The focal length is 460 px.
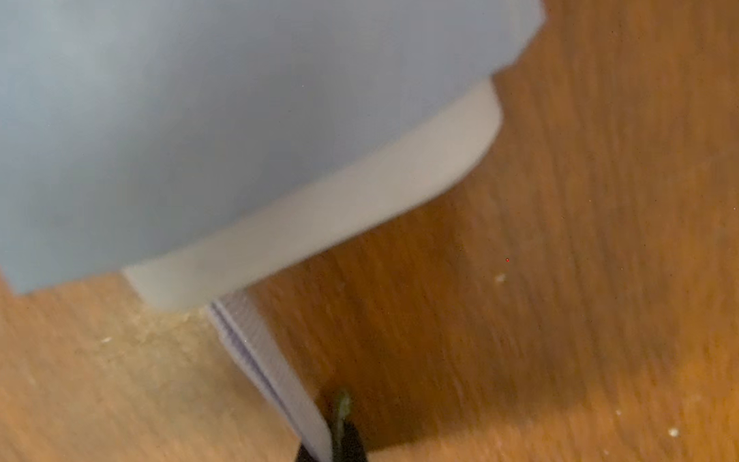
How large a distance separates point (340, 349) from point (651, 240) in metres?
0.06

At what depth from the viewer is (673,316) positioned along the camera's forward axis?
91 mm

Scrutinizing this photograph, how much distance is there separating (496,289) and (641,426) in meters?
0.04

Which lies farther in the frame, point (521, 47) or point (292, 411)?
point (292, 411)

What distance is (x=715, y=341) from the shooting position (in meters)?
0.09

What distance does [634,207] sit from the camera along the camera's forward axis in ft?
0.27

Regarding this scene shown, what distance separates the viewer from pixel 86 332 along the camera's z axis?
8.7 cm

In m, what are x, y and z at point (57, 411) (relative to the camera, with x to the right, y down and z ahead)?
(-0.065, 0.035, 0.095)

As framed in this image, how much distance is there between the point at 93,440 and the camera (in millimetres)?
98

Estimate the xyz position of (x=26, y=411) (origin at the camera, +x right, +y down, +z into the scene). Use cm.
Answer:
(-7.2, 3.5, 9.4)

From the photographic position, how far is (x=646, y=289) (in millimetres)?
88

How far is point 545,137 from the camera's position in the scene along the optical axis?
2.99 inches

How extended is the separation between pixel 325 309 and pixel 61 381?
0.06m

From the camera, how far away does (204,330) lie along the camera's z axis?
0.09 meters

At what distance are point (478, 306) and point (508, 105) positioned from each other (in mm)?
35

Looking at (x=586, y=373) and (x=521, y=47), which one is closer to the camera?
(x=521, y=47)

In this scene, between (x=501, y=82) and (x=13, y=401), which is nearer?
(x=501, y=82)

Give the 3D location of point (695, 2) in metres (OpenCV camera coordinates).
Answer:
(0.048, -0.032, 0.069)

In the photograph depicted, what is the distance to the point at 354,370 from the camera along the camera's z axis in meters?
0.09

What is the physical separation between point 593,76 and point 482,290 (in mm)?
38
